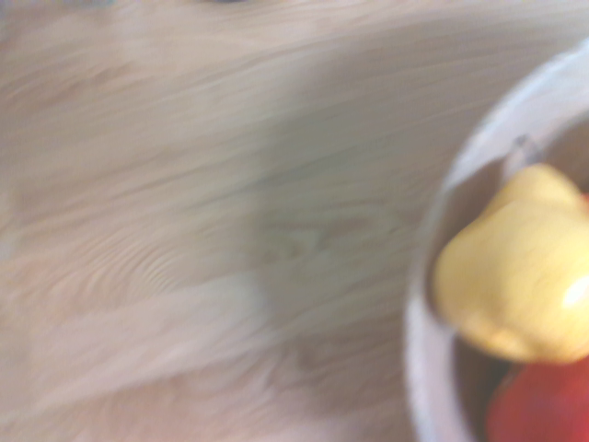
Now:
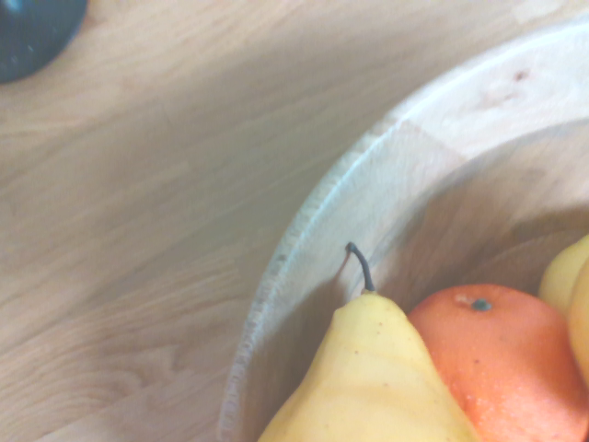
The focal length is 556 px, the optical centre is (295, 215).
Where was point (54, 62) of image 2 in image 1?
out of view
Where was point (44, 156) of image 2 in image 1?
[244, 65]
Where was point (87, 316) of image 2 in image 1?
[256, 194]
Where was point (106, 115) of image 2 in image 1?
[299, 44]
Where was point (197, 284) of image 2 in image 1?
[348, 187]
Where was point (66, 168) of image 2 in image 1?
[260, 78]
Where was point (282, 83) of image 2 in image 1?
[446, 46]
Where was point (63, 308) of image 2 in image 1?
[238, 184]
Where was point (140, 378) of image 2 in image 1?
[290, 250]
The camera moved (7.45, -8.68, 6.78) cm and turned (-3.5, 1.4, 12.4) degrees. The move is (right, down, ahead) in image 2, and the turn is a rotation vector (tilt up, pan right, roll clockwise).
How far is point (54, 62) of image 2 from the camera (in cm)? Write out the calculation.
Match in image 1: out of view, so can't triangulate
Depth ~ 33.6 cm
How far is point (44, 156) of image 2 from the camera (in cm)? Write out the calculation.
Match in image 1: (244, 65)
Lens distortion: small
Without the rotation = (244, 65) rotated by (3.5, -1.4, -12.4) degrees = (194, 44)
Shift in x = 194 - 44 = 150 px
Pixels from centre = 194 - 295 = -101 px
Depth = (focal length * move right - pixels from centre * move ahead) / shift = (556 * 7.45 - (-101) * 6.78) / 150 = (4142.2 - (-684.78)) / 150 = 4826.98 / 150 = 32.2 cm
